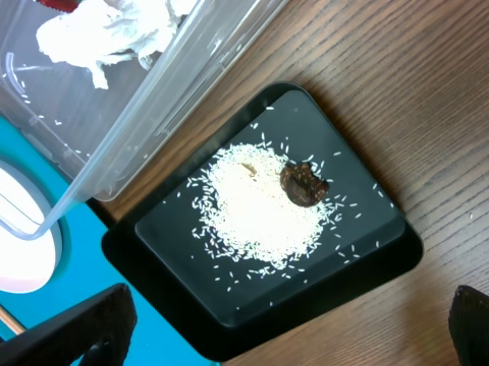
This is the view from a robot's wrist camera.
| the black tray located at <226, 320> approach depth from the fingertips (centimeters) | 21.2 |
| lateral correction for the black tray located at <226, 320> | left |
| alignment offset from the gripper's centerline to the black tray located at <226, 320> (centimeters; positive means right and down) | -7.6, 23.8 |
